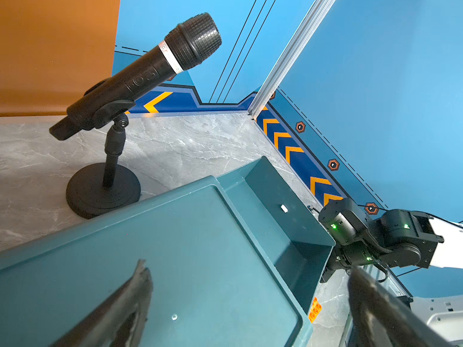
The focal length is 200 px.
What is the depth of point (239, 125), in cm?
78.6
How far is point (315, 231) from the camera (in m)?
0.35
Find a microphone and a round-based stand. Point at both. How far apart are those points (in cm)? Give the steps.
Microphone: at (193, 41), depth: about 23.1 cm
Round-based stand: at (91, 200), depth: about 35.0 cm
Offset across the image: about 28.5 cm
Depth offset = 35.0 - 23.1 = 11.9 cm
Total distance = sqrt(offset across the image^2 + depth offset^2) = sqrt(28.5^2 + 11.9^2) = 30.9 cm
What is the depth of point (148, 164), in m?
0.47
